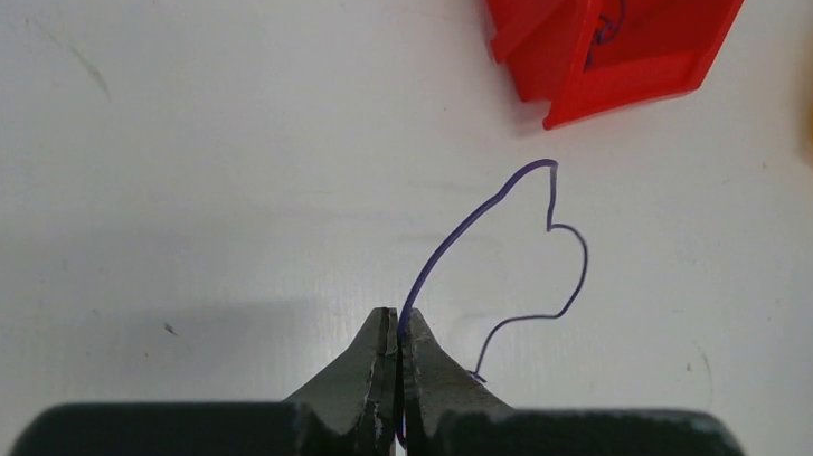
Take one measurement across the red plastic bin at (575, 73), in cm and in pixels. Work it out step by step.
True size ~ 12.9 cm
Opposite edges: (495, 58), (714, 58)
Size in pixels = 714 - 495 = 219 px
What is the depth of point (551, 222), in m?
0.286
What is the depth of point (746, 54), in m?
0.368
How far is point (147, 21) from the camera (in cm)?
22.6
